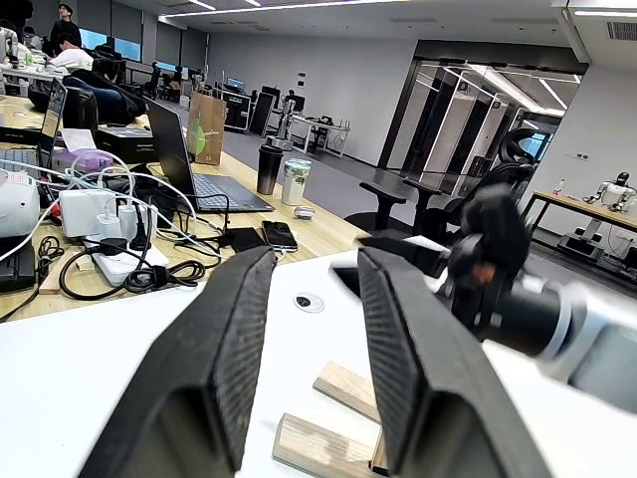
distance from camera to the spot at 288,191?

Around 1054 mm.

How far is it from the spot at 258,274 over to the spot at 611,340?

Around 213 mm.

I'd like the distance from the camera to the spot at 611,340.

Around 173 mm.

